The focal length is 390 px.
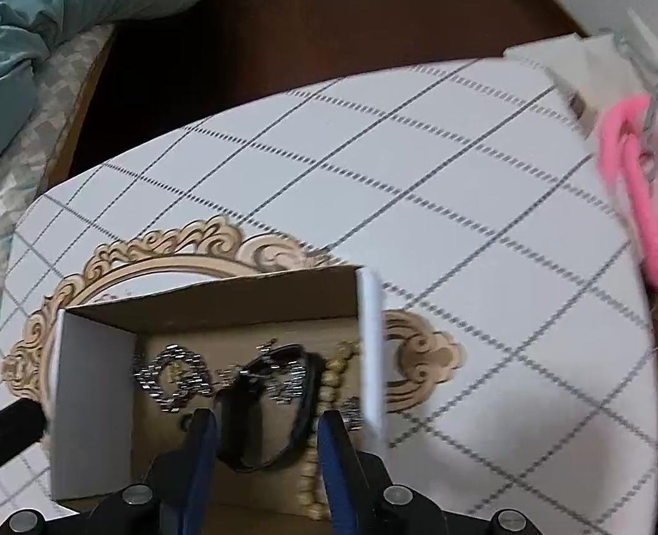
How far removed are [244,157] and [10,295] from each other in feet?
0.980

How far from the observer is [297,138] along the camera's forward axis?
272 millimetres

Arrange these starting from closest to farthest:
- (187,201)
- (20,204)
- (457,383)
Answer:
(457,383), (187,201), (20,204)

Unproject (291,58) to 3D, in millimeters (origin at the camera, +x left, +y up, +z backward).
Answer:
(80, 582, -959)

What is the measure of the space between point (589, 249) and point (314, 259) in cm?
17.3

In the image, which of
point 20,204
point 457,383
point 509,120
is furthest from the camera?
point 20,204

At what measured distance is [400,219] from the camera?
231mm

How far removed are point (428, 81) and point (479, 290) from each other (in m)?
0.162

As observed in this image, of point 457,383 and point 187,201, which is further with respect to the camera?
point 187,201

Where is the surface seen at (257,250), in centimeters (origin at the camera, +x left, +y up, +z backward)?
(4.6, 1.1, -24.7)

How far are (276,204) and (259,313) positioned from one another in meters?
0.084

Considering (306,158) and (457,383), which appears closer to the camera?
(457,383)

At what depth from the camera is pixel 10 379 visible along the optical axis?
0.273 m

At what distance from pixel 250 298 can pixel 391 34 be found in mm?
1001

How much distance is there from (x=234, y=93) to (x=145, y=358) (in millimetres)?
915

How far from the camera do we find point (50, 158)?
1.437 feet

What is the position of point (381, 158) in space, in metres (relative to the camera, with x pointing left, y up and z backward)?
(-0.036, 0.072, -0.249)

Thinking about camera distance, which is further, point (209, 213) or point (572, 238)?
point (209, 213)

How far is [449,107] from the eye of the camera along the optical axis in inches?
9.88

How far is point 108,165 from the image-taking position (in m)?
0.324

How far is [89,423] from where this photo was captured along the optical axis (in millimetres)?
188

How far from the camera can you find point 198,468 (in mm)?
80

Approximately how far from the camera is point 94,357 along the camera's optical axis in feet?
0.666
